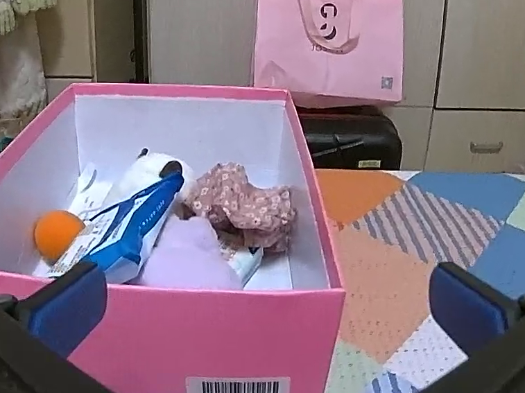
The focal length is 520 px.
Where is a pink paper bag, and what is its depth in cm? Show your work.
Location: (327, 39)
Endpoints: (257, 6), (402, 12)
Apparent size = √((402 - 257)² + (12 - 6)²) = 145 px
True size ≈ 31.6 cm
Depth = focal length × true size / apparent size = 520 × 31.6 / 145 = 113.3 cm
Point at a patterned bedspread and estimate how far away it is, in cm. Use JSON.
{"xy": [520, 233], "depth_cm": 46.1}
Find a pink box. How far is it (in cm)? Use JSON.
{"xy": [158, 342], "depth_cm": 21.6}
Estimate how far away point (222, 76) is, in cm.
121.5
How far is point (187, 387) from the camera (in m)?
0.230
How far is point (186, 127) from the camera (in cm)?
47.9
